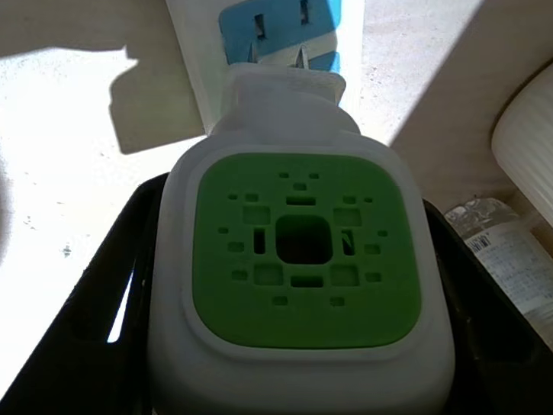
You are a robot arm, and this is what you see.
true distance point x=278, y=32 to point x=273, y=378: 12.0 centimeters.
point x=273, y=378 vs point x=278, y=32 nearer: Point x=273, y=378.
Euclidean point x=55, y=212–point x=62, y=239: 1.9 centimeters.
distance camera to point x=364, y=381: 7.3 centimeters.
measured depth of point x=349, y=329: 7.5 centimeters.
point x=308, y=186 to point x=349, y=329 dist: 2.5 centimeters.
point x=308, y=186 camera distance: 8.6 centimeters.
